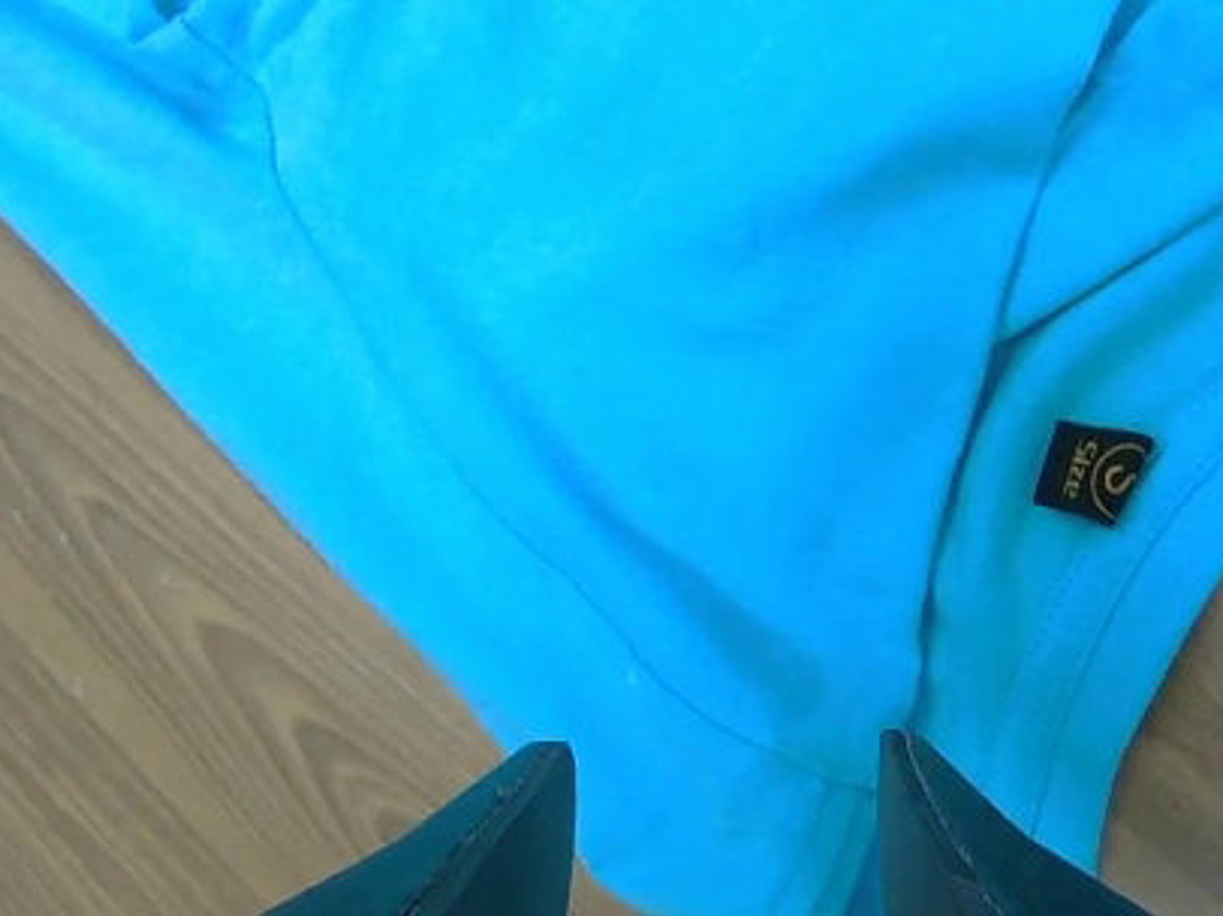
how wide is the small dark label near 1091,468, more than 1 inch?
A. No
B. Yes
A
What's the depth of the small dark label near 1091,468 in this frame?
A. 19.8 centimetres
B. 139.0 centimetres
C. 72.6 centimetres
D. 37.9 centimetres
A
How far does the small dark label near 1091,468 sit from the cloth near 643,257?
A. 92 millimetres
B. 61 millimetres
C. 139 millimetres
A
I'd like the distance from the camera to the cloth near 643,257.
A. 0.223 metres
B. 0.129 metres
A
